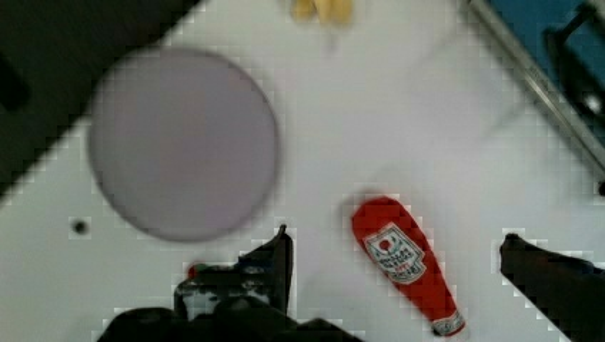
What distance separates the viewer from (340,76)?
570mm

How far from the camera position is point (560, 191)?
1.904ft

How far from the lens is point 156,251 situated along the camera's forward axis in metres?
0.565

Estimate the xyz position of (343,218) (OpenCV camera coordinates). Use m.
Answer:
(0.045, 0.068, 0.570)

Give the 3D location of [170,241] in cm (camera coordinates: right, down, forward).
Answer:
(-17.5, 9.6, 56.0)

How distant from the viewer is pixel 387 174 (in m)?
0.578

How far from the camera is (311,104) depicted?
569mm

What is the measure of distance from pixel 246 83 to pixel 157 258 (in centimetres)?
25.2

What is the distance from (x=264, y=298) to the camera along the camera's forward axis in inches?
4.30

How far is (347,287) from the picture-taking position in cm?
57.2

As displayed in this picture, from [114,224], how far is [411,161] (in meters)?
0.393

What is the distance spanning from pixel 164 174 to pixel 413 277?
1.081 ft

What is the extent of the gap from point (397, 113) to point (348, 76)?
0.262ft

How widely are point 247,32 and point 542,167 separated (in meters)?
0.422

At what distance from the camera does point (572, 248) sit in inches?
22.73

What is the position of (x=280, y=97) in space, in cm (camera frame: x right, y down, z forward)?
(-3.6, -8.8, 56.5)

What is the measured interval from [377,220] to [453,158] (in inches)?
5.54

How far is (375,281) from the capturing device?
0.571m
